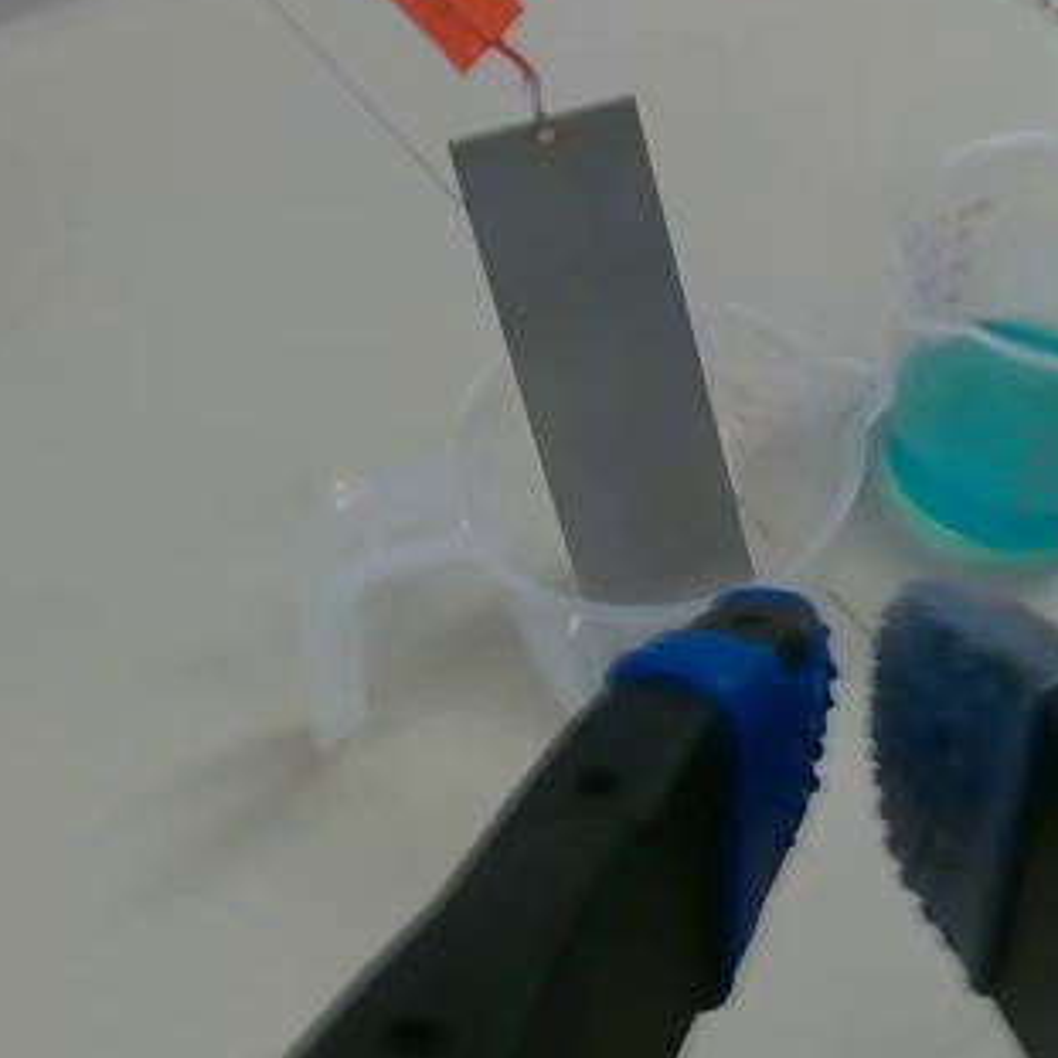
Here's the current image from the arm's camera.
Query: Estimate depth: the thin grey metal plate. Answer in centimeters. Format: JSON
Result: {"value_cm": 30.8}
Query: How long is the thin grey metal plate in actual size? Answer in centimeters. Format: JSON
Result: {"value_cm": 11.8}
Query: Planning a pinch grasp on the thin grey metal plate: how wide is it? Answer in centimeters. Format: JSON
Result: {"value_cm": 4.4}
